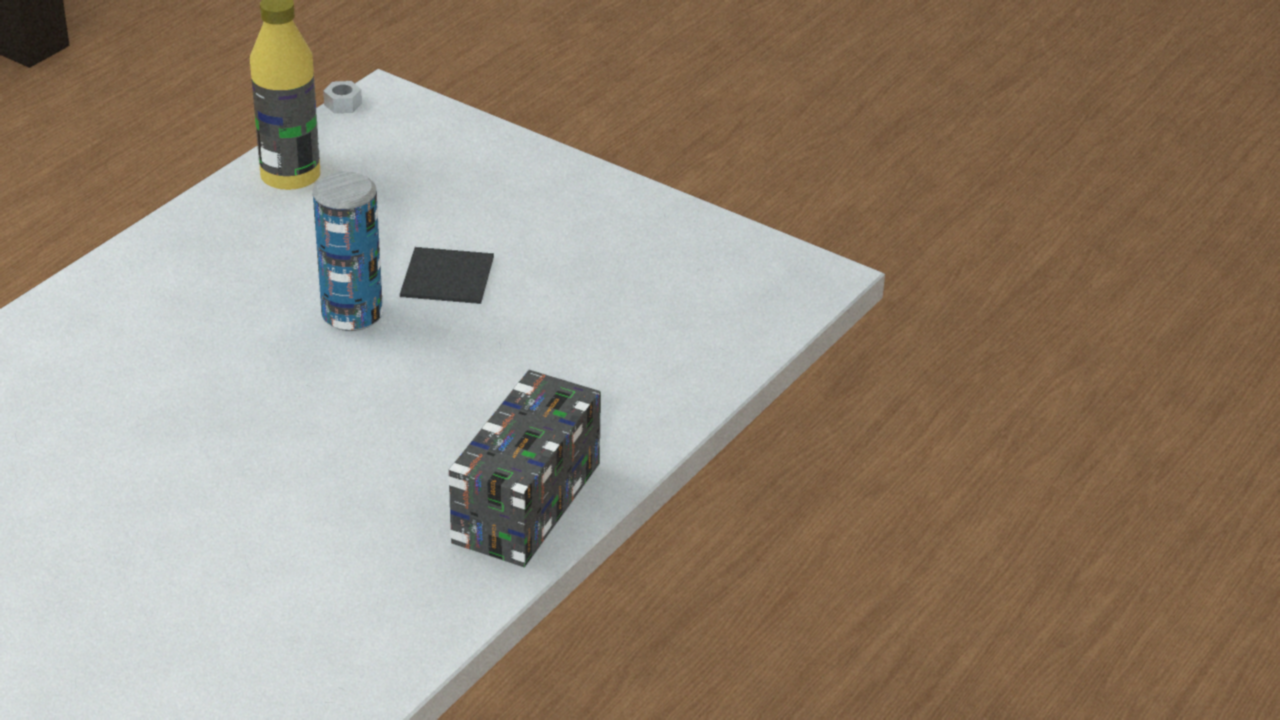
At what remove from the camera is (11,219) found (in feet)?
11.388

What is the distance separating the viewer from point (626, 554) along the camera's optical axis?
2924mm

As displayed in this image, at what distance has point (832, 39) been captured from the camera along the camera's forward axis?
3956 millimetres

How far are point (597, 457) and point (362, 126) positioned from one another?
1.820ft

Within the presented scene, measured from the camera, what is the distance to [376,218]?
1.943 metres

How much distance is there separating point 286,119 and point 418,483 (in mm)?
445

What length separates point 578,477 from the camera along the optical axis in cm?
182.3

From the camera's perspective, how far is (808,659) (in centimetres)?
278.6

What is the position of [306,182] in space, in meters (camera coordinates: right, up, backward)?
(-0.311, 0.165, -2.165)

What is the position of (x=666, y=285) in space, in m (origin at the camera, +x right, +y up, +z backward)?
(0.023, 0.066, -2.058)

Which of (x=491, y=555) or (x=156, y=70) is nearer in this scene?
(x=491, y=555)

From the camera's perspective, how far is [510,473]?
1735 mm

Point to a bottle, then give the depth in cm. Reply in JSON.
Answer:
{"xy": [284, 100], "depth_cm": 210.3}

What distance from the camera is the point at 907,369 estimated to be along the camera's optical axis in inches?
127.50

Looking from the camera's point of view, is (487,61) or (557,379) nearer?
(557,379)

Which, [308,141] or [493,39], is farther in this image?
[493,39]

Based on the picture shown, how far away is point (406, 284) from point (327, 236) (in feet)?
0.421

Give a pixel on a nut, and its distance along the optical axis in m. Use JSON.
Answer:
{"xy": [342, 97], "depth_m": 2.262}

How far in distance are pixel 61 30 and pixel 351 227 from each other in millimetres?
2090
